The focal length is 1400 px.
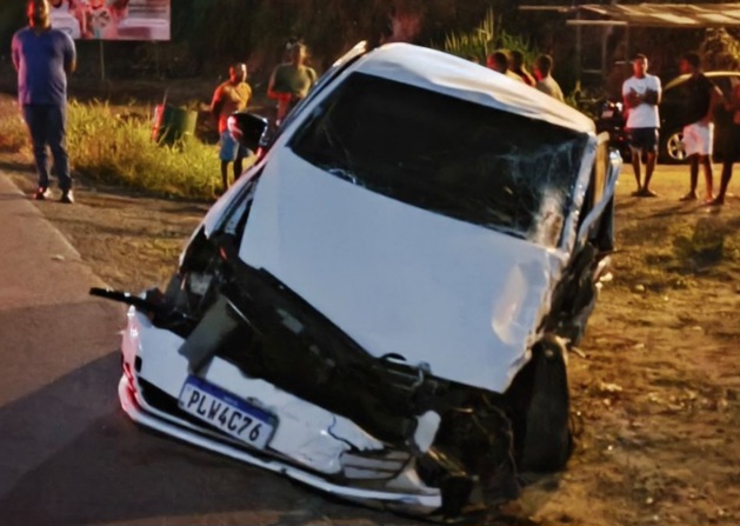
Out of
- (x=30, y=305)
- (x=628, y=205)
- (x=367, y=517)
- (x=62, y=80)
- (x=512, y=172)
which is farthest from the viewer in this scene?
(x=628, y=205)

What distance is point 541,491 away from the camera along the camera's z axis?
6.20 m

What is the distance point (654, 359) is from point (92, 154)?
8201mm

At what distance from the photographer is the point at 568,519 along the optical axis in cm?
591

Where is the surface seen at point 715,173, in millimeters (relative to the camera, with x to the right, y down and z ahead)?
(4581, -1184, 18531)

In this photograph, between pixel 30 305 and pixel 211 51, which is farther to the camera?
pixel 211 51

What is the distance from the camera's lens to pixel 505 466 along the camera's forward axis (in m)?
5.91

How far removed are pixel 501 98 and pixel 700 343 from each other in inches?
103

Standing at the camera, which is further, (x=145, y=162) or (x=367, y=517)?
(x=145, y=162)

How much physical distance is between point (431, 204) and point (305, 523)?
165 cm

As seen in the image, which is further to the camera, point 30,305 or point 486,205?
point 30,305

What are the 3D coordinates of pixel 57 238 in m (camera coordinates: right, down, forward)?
(-2.37, -0.19, 10.62)

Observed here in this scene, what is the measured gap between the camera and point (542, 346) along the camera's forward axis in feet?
20.2

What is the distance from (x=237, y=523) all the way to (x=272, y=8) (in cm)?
2519

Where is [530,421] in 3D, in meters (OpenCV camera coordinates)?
(0.71, 0.70, 6.20)

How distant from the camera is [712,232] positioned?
12.7 meters

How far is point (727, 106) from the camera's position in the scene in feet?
49.1

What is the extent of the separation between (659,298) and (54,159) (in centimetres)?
515

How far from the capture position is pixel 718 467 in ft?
21.6

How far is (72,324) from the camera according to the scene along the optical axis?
831 cm

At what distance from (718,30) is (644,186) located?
10.8m

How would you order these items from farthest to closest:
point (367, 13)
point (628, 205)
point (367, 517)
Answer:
1. point (367, 13)
2. point (628, 205)
3. point (367, 517)

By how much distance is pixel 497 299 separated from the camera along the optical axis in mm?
5949
